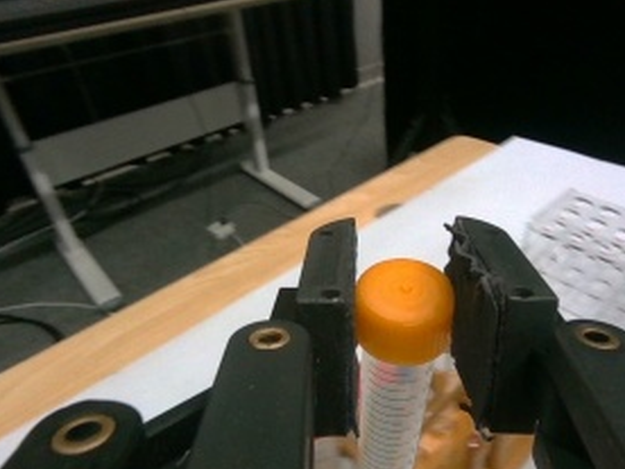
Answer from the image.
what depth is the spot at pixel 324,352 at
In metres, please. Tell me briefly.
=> About 0.08 meters from the camera.
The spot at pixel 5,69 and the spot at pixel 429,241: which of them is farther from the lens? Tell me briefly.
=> The spot at pixel 5,69, by depth.
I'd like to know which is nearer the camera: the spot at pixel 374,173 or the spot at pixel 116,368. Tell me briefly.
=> Should be the spot at pixel 116,368.
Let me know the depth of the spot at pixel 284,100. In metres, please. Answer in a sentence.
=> I'd estimate 2.52 meters.
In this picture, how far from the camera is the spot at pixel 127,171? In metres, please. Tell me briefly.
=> 2.21 meters from the camera.
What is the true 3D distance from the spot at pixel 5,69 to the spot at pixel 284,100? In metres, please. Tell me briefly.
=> About 1.19 meters, straight-line.
